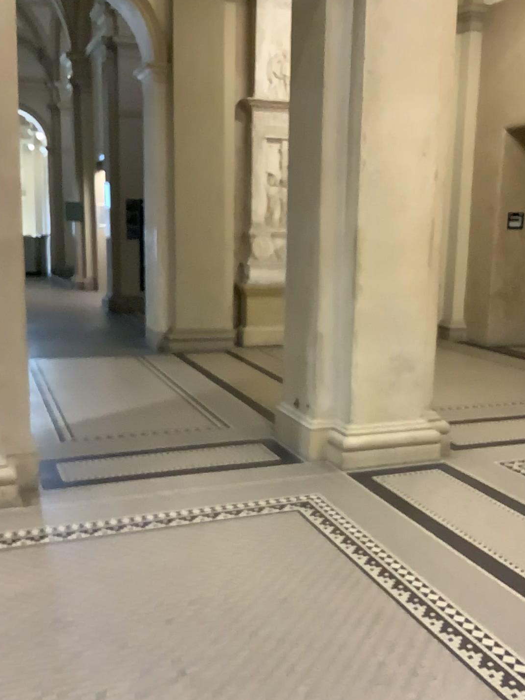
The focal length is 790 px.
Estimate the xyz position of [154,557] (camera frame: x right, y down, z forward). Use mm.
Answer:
(-491, 946, 3608)

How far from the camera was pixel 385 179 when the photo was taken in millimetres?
4886

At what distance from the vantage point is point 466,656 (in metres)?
2.77

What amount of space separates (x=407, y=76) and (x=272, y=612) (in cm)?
334

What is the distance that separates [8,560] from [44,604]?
0.50 meters

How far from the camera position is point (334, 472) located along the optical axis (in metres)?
4.79

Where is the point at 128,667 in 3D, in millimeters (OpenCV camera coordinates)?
(-458, 1091, 2717)

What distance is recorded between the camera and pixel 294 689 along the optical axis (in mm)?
2578

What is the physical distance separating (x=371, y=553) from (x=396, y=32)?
10.1 feet

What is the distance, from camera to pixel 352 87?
15.4 ft

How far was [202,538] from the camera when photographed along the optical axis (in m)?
3.82

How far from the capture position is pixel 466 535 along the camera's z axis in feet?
12.6

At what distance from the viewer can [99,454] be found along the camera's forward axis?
493 cm

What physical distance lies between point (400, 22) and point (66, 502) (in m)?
3.41

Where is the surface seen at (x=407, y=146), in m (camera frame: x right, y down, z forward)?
(0.90, -1.25, 4.85)

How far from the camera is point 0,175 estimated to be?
4053 mm
